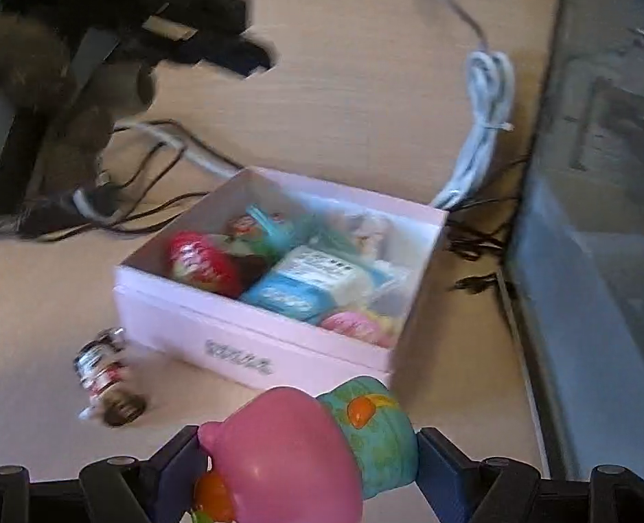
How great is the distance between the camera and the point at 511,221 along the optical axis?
1.418 feet

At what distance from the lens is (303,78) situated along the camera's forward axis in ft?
1.542

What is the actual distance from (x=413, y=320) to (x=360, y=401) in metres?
0.232

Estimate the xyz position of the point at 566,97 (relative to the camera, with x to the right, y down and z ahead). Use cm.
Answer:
(18.2, -12.7, 34.2)

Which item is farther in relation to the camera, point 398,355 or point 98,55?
point 398,355

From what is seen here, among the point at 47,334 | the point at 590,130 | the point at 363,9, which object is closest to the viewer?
the point at 590,130

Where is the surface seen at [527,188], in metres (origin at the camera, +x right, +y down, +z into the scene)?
(0.169, -0.063, 0.400)

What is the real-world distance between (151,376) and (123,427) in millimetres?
48

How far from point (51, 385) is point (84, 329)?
2.53 inches

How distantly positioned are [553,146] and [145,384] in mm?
352

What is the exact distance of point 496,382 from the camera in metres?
0.364

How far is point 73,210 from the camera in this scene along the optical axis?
496 mm

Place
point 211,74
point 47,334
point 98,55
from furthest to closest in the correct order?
point 211,74 > point 47,334 > point 98,55

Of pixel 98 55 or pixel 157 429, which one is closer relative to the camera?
pixel 98 55

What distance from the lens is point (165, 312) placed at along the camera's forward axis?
0.337m

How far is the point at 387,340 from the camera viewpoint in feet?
1.042

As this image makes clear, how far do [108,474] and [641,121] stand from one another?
11.50 inches

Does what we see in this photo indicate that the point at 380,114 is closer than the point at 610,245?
No

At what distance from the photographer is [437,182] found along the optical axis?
0.505 m

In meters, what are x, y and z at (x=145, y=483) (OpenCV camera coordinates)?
(-0.034, 0.042, 0.089)

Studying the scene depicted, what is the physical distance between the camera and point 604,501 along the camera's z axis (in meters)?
0.069

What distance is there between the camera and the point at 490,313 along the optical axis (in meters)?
0.435

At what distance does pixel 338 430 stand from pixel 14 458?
0.264 m
